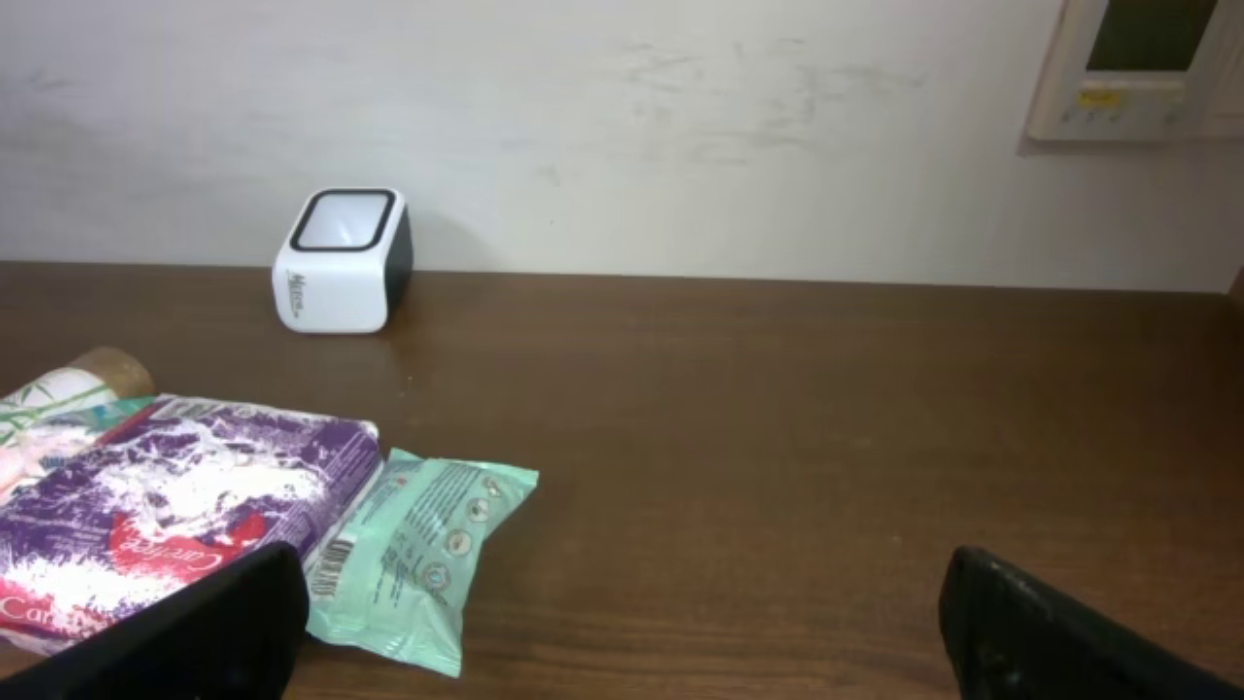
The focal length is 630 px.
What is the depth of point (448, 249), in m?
0.624
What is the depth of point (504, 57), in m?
0.533
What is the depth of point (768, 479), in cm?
37.2
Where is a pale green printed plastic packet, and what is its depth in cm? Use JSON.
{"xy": [391, 576], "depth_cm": 25.6}
